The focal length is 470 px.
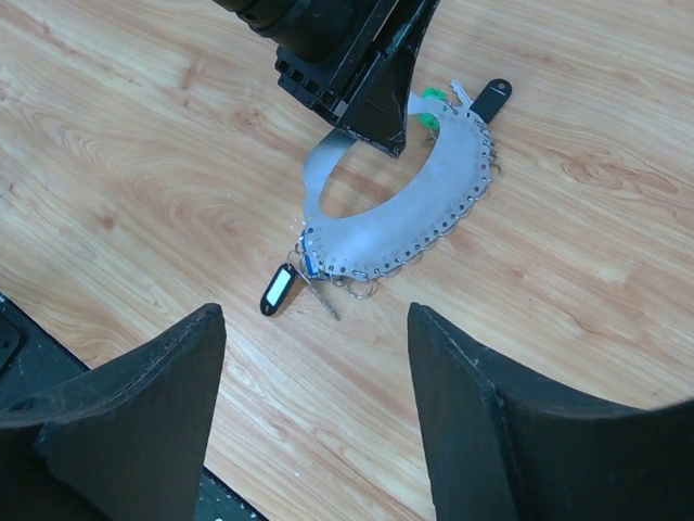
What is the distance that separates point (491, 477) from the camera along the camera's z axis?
0.077 m

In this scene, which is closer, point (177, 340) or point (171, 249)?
point (177, 340)

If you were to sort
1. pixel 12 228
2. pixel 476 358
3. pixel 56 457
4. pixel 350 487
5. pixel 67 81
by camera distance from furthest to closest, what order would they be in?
1. pixel 67 81
2. pixel 12 228
3. pixel 350 487
4. pixel 476 358
5. pixel 56 457

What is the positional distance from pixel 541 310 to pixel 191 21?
44.7cm

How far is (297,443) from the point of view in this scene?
1.180 feet

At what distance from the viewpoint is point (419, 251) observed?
0.382 metres

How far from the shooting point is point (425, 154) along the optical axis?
0.405 metres

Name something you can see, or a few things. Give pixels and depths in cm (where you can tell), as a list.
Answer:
- black tag (279, 288): 38.2 cm
- hoop (403, 217)

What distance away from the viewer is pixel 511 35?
0.424m

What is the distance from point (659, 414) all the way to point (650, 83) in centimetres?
44.4

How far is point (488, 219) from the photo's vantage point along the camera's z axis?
384 millimetres

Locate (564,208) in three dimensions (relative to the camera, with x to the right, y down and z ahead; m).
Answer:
(0.171, -0.041, 0.377)

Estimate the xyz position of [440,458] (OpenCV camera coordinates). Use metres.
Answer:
(0.021, 0.046, 0.109)

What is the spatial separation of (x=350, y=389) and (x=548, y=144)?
0.256 m

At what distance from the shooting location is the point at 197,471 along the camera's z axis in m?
0.113

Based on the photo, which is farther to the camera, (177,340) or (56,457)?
(177,340)

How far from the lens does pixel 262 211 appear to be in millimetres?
414

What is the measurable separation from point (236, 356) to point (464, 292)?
19.2cm
